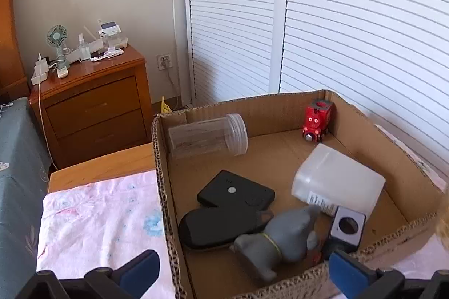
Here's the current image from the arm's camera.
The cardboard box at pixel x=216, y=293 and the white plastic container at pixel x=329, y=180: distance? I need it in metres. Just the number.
0.149

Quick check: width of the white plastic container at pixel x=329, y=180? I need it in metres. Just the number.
0.083

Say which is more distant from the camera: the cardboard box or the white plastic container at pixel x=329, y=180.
white plastic container

